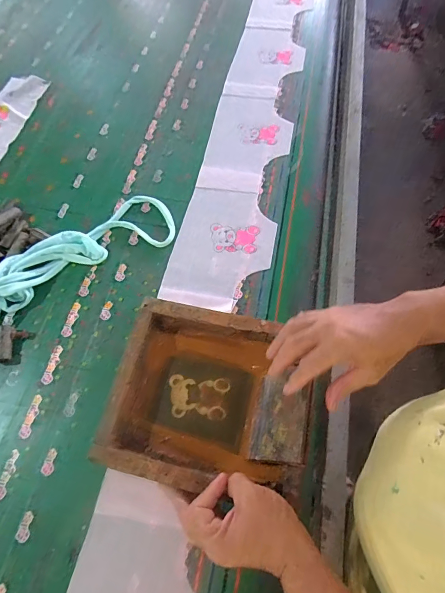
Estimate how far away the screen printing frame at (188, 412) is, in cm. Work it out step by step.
Endpoints: (112, 385), (308, 426)
Real size ≈ 27.3 cm
Apparent size = √((308 − 112)² + (426 − 385)²) = 200 px
Focal length ≈ 370 px
Distance from the camera = focal length × real size ÷ apparent size = 370 × 27.3 ÷ 200 = 50.5 cm
